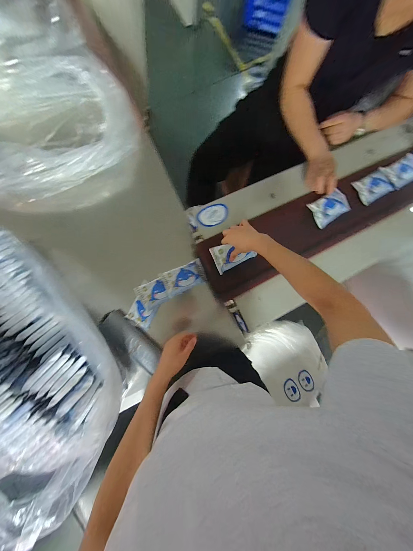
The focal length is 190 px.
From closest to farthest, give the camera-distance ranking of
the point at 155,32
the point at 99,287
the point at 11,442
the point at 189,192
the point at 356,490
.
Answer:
1. the point at 356,490
2. the point at 11,442
3. the point at 99,287
4. the point at 189,192
5. the point at 155,32

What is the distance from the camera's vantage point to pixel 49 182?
0.56 metres

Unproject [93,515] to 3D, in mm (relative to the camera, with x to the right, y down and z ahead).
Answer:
(-161, 342, 270)

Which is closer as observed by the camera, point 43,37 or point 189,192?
point 43,37

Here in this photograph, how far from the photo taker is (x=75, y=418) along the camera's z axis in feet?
1.46

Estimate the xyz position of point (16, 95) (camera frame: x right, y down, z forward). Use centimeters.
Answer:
(-58.9, -55.6, 58.5)

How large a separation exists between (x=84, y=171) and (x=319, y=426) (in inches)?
30.60

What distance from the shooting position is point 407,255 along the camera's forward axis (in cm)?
101.1

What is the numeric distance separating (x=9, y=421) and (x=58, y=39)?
3.877 ft

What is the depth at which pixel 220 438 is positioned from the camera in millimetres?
208

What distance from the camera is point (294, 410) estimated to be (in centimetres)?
19.5

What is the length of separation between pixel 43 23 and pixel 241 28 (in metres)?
1.85

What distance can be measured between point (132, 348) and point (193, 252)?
0.37 meters

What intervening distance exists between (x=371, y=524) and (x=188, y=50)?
2769mm

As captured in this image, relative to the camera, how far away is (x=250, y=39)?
5.573ft

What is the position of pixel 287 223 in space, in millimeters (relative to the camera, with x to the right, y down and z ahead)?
(273, -174, 637)

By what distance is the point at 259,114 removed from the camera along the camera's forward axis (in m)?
0.82

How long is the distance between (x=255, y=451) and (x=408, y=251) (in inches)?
52.39

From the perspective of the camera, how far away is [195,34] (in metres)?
1.67

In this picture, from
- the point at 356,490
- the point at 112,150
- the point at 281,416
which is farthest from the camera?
the point at 112,150

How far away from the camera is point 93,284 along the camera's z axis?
86.3cm

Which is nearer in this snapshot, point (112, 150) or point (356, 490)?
point (356, 490)
